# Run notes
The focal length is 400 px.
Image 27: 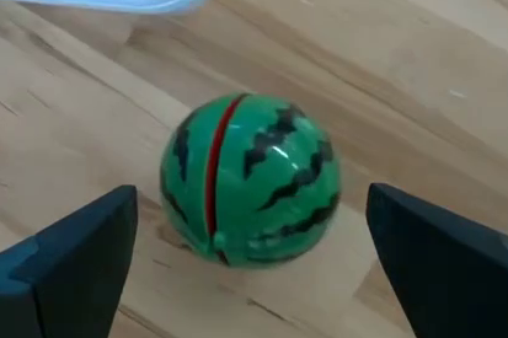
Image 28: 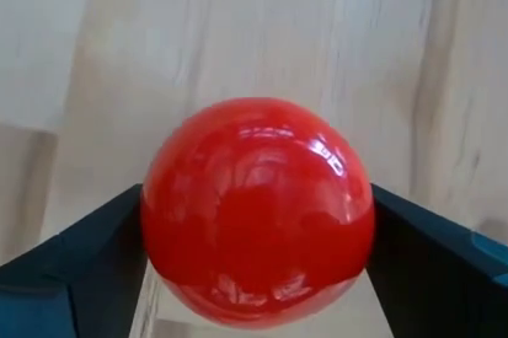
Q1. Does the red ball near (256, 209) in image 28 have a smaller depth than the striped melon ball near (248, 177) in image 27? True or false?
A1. true

